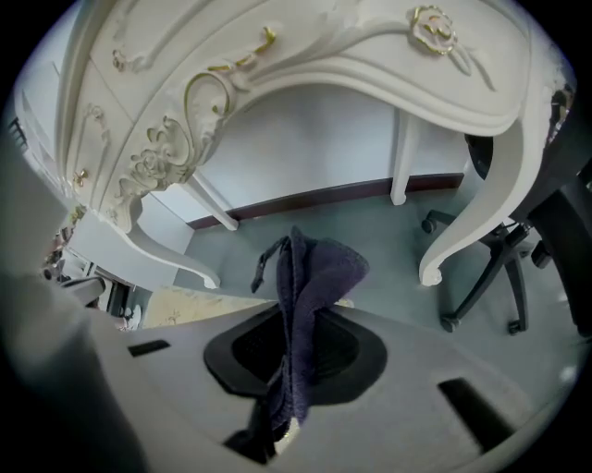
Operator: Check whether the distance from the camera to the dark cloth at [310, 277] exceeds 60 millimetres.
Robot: Yes
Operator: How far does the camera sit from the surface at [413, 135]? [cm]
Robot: Estimated at 31.3 centimetres.
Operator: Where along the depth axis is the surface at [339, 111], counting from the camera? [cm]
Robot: 37.9 centimetres from the camera.
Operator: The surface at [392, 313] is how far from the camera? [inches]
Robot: Approximately 15.4 inches.
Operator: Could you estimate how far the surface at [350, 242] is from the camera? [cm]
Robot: Roughly 59.5 centimetres from the viewpoint.
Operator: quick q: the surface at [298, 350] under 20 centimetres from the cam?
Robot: Yes
